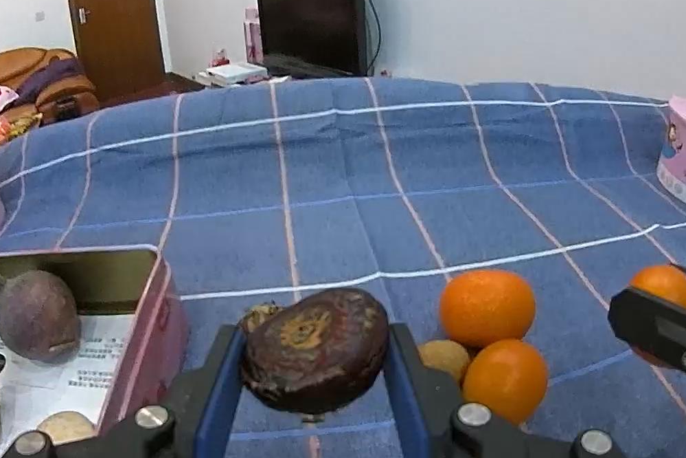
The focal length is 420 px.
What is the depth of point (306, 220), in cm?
29.3
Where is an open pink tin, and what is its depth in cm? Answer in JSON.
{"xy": [150, 344], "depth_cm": 15.9}
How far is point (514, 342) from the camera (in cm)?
15.6
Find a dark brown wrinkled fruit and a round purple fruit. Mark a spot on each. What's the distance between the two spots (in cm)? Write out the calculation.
Dark brown wrinkled fruit: at (316, 358), depth ≈ 9.8 cm
Round purple fruit: at (38, 317), depth ≈ 17.1 cm
Difference in the image plane ≈ 13.6 cm
Depth difference = 17.1 - 9.8 = 7.3 cm
Total distance = sqrt(difference in the image plane^2 + depth difference^2) = sqrt(13.6^2 + 7.3^2) = 15.4 cm
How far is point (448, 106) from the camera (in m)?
0.354
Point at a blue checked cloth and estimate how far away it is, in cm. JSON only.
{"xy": [325, 186], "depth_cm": 32.7}
